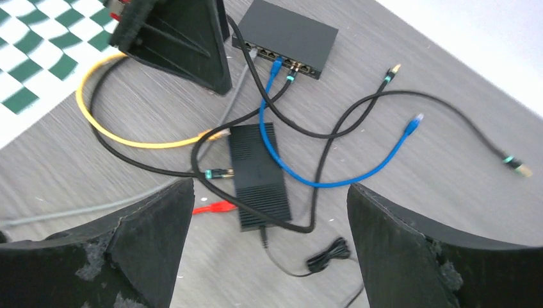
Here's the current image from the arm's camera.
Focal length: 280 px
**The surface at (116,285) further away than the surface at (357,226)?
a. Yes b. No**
b. No

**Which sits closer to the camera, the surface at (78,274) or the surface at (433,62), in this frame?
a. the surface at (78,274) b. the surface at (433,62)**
a. the surface at (78,274)

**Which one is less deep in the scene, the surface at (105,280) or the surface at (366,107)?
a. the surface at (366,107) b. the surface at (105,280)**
b. the surface at (105,280)

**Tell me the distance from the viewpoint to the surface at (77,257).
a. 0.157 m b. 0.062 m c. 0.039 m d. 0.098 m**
b. 0.062 m

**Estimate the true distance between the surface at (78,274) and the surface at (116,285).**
0.018 m.

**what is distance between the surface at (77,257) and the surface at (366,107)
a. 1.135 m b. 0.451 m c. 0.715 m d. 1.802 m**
b. 0.451 m

